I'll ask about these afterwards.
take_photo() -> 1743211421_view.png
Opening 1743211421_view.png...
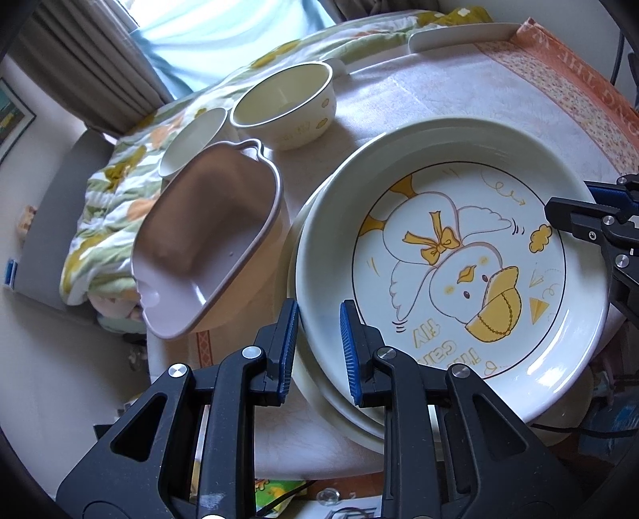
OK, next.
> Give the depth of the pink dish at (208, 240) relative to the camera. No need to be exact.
The camera is 23 cm from the pink dish at (208, 240).
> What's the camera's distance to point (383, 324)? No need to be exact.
Roughly 12 cm from the viewpoint.
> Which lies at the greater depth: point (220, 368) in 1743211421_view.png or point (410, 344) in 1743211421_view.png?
Point (410, 344) in 1743211421_view.png is more distant.
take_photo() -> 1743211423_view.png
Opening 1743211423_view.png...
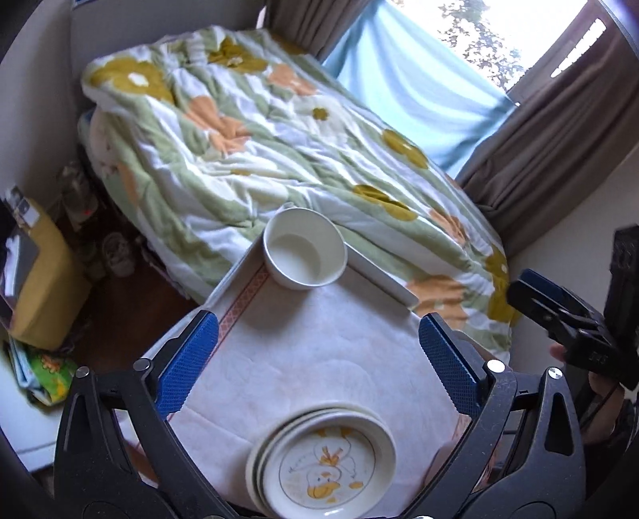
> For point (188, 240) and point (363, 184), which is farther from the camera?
Point (363, 184) sits farther back.
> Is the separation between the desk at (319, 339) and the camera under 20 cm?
no
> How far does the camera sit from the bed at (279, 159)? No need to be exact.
69 cm from the camera.
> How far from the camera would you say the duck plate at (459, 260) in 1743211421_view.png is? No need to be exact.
Around 12 cm.
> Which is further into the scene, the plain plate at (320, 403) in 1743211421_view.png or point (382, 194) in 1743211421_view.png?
Point (382, 194) in 1743211421_view.png, it's more distant.
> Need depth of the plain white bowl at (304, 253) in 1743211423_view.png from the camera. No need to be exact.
I'd say 36 cm.
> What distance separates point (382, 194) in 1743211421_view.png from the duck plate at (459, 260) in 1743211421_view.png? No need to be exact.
They're about 6 cm apart.
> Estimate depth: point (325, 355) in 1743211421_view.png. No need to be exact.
That's 11 cm.
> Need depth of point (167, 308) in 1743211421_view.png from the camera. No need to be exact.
Around 17 cm.
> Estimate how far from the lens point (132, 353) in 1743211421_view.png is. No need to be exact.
The camera is 79 cm from point (132, 353) in 1743211421_view.png.
